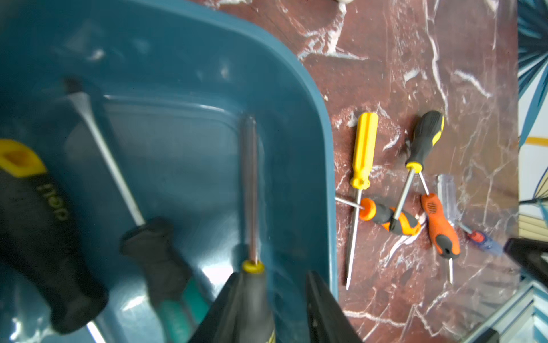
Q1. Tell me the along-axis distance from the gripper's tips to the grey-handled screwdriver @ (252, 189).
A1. about 6.0 cm

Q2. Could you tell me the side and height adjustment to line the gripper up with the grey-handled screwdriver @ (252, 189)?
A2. left 1.6 cm; up 1.1 cm

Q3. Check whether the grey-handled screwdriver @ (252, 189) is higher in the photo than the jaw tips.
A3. yes

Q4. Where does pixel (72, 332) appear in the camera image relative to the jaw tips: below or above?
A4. below

